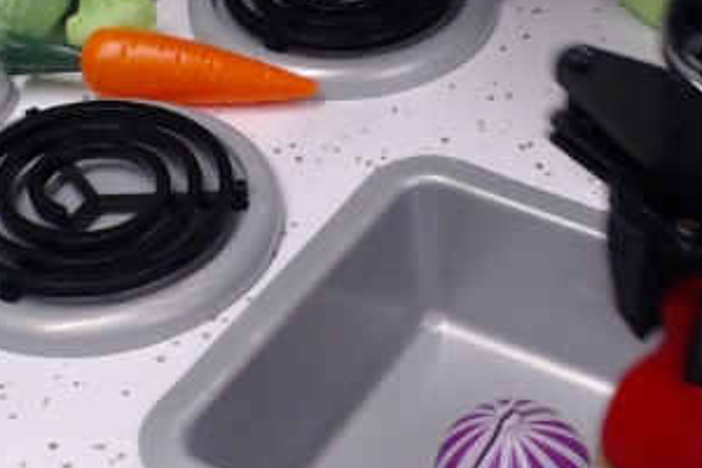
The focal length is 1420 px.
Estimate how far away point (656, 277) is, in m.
0.362
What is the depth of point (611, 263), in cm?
35.5
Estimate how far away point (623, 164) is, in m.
0.336
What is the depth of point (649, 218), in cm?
33.2
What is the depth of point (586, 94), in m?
0.329
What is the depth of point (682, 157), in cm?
30.8
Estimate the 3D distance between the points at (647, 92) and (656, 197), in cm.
2.5
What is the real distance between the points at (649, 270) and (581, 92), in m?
0.051
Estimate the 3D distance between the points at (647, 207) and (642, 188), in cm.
0.5
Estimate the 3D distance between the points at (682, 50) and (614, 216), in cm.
6.9
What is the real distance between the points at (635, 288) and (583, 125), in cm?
4.3
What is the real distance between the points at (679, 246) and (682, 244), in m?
0.001
